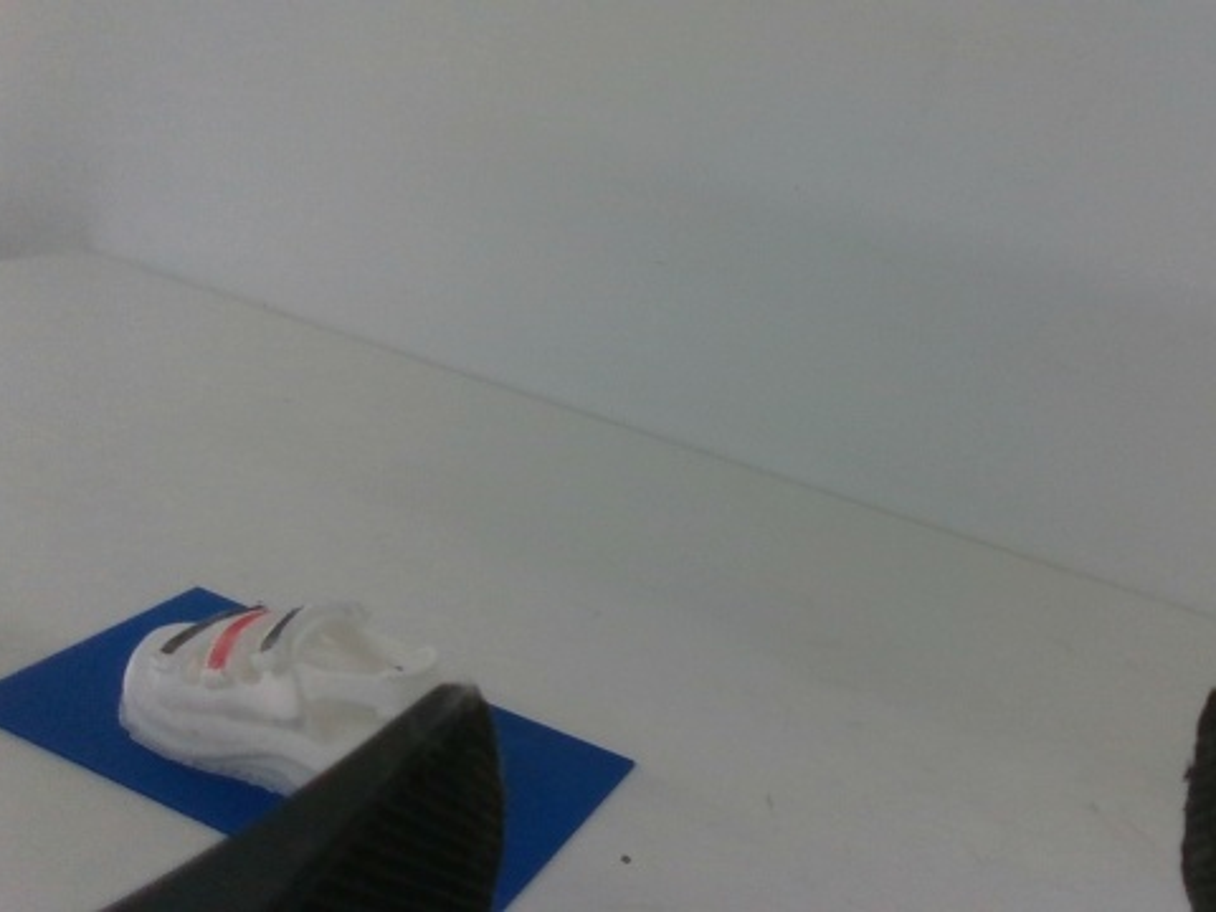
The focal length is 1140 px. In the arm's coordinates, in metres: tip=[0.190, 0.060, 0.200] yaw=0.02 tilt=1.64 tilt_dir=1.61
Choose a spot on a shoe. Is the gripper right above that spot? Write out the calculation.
Shoe: at (254, 685)
Where the gripper would land: below the picture
Offset right in the picture ≈ -0.152 m
Offset up in the picture ≈ 0.213 m
Picture right, in the arm's axes = (cos(yaw), sin(yaw)) = (cos(0.02), sin(0.02)) = (1.000, 0.020)
Picture up, in the arm's axes = (-sin(yaw), cos(yaw)) = (-0.020, 1.000)
Move = offset right * picture right + offset up * picture up = -0.152 * (1.000, 0.020) + 0.213 * (-0.020, 1.000) = (-0.156, 0.210) m
New position = tip + move = (0.190, 0.060) + (-0.156, 0.210) = (0.034, 0.270) m
Distance to move = sqrt((-0.156)^2 + 0.210^2) = 0.262 m
Lined up (within 0.02 m)? 0.262 >= 0.02, so no
